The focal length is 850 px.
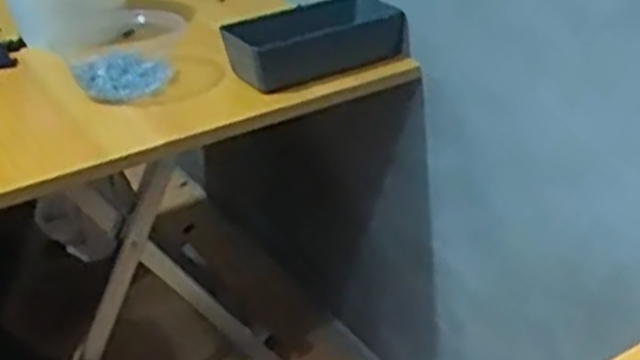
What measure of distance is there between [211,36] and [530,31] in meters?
0.481

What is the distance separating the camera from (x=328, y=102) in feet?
2.870

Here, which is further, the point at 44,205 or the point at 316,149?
the point at 316,149

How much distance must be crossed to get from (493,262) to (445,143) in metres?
0.141

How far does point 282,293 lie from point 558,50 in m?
1.097

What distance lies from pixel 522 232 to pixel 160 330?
2.596ft

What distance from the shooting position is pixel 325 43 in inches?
34.83

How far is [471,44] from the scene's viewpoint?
859 mm

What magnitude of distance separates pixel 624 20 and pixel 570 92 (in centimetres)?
9.7

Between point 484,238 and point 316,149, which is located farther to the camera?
point 316,149

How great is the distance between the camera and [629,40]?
67.2cm

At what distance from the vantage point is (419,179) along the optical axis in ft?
3.296

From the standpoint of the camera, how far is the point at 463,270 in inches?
38.98

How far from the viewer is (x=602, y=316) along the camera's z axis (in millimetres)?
768

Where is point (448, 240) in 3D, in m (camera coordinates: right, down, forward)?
(0.151, 0.072, 0.999)

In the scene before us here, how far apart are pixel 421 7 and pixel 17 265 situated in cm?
63.4

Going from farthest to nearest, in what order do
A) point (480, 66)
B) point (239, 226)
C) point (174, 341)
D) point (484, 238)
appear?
point (239, 226) > point (174, 341) > point (484, 238) > point (480, 66)

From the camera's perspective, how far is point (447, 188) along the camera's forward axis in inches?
38.19

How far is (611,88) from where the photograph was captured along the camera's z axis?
70.7 centimetres

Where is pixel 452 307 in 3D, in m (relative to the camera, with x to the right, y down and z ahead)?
(0.159, 0.153, 1.025)

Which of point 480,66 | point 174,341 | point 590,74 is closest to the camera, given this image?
point 590,74

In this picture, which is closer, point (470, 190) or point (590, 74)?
point (590, 74)

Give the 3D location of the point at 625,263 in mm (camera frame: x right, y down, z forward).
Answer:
(267, 73, 739)
